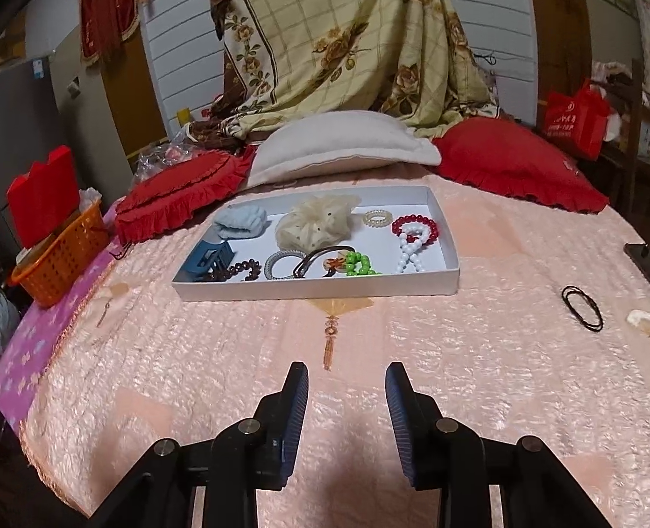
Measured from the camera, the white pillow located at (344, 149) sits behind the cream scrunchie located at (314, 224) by 14.4 cm.
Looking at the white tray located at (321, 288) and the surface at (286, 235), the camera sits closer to the white tray located at (321, 288).
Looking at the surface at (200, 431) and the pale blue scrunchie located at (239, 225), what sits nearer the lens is the surface at (200, 431).
